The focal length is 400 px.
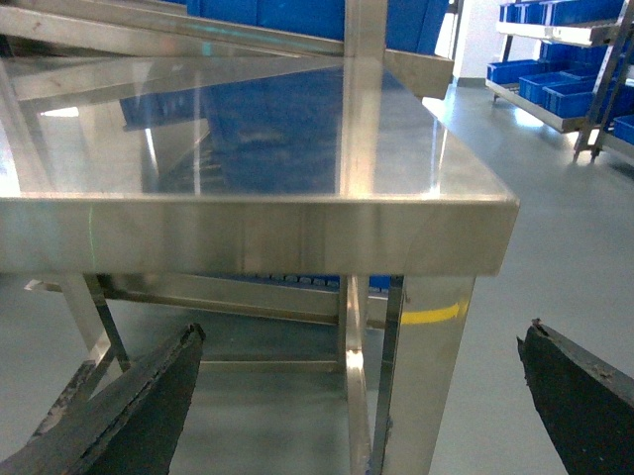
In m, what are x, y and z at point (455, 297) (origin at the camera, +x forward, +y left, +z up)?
(0.212, -0.070, -0.027)

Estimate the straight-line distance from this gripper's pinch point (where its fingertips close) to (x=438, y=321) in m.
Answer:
0.129

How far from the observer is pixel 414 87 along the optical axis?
28.47 inches

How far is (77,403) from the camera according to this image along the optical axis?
0.800 m

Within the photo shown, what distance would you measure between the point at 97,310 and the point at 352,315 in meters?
0.559

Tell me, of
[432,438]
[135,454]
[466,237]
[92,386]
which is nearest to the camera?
[135,454]

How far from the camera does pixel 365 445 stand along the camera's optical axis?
0.717 m

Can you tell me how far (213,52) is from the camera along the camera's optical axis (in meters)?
0.676

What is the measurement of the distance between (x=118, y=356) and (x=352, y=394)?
0.563 m

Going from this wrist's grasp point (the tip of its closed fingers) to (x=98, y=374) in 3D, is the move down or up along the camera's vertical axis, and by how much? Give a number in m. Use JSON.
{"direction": "down", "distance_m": 0.259}

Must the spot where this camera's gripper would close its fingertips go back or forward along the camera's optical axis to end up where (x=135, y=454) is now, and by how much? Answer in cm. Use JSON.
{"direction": "back", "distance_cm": 2.6}

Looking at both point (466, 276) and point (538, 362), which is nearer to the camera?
point (538, 362)

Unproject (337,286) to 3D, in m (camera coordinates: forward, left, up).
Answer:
(1.013, -0.034, -0.102)

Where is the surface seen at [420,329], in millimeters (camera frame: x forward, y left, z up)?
(220, -53, -46)

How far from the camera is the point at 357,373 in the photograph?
867mm

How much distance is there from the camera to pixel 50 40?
659mm

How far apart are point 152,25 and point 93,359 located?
2.309 feet

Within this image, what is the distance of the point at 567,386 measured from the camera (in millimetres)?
82

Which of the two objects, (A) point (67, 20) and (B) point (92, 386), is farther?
(B) point (92, 386)

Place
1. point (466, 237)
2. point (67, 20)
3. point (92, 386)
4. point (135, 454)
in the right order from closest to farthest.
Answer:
1. point (135, 454)
2. point (466, 237)
3. point (67, 20)
4. point (92, 386)

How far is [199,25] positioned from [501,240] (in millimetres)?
689

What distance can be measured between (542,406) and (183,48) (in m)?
0.745

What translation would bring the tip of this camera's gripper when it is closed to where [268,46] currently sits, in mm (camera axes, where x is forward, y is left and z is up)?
(590, 105, 375)

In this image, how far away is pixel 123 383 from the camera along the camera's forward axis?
0.079 metres

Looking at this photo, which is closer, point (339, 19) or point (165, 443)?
point (165, 443)

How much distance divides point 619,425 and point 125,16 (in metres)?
0.845

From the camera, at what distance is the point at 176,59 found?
0.623 meters
